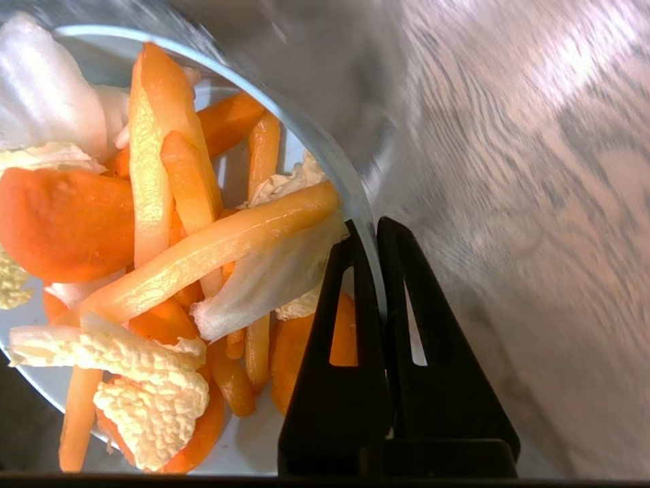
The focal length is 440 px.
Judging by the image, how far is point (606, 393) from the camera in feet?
1.716

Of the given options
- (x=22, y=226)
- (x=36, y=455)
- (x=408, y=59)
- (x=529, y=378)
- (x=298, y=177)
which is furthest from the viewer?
(x=36, y=455)

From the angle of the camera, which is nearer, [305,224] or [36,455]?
[305,224]

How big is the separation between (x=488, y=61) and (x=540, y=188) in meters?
0.141

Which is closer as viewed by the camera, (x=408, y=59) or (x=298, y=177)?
(x=298, y=177)

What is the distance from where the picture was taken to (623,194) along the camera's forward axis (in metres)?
0.430

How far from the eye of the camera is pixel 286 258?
4.83 inches

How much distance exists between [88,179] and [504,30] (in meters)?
0.413

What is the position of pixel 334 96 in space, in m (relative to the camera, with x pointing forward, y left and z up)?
(0.473, -0.011, 0.160)

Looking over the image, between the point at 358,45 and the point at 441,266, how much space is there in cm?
26.2

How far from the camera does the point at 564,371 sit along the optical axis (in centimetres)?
52.7

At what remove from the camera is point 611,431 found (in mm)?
545

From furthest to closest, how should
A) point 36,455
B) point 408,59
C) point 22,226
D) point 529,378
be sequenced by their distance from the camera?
point 36,455, point 529,378, point 408,59, point 22,226

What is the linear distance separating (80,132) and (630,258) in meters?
0.517

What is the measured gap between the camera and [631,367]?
501 millimetres

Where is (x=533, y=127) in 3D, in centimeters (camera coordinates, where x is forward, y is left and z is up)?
(43.0, -21.0, 11.7)

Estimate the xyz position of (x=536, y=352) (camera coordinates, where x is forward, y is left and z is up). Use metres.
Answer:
(0.526, -0.262, -0.134)

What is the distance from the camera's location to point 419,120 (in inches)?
18.05

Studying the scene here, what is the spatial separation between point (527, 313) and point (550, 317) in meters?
0.025

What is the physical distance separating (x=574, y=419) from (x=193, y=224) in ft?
2.001

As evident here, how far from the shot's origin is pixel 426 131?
46.0 cm

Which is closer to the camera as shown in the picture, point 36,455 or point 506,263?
point 506,263

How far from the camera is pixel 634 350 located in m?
0.492
